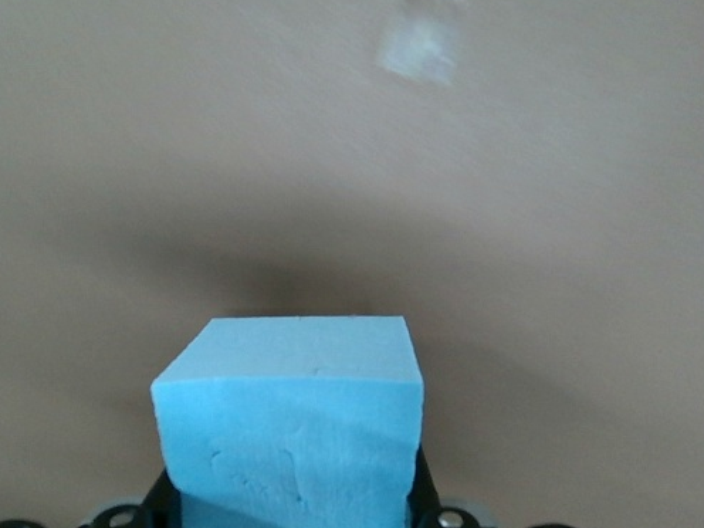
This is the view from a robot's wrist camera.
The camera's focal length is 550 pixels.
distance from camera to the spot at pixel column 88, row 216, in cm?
I'd say 20.4 cm.
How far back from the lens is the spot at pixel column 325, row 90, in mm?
Around 196 mm.
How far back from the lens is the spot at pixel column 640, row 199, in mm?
Roughly 203 mm from the viewpoint.
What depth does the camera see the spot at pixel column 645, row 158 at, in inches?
Roughly 7.9 in.
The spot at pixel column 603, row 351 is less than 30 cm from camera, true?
yes
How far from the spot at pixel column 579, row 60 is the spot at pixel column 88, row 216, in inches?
7.4 in or so.
